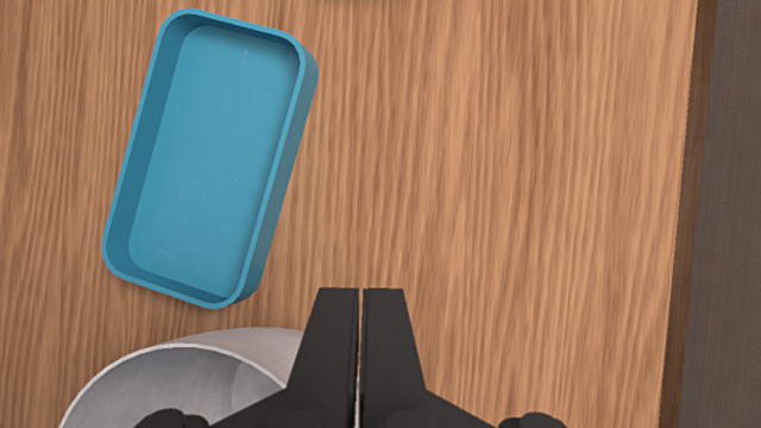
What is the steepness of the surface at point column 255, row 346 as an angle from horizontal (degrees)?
87
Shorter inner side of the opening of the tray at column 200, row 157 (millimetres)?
69
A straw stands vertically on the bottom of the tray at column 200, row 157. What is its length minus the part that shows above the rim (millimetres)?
18
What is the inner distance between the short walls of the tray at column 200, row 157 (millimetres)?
125
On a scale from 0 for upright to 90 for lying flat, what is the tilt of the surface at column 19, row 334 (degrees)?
90
